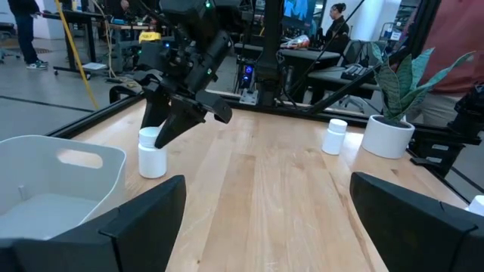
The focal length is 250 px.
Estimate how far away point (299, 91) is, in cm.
128.3
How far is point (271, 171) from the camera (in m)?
0.45
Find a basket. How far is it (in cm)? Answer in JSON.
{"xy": [59, 192], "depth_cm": 32.2}
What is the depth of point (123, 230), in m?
0.06
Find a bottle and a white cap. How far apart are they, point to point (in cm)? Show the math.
Bottle: pixel (152, 156), depth ≈ 36.4 cm
White cap: pixel (150, 131), depth ≈ 35.6 cm
Difference across the image ≈ 3.6 cm
Depth difference = 36.4 - 35.6 = 0.8 cm
Total distance = √(difference across the image² + depth difference²) = √(3.6² + 0.8²) = 3.7 cm
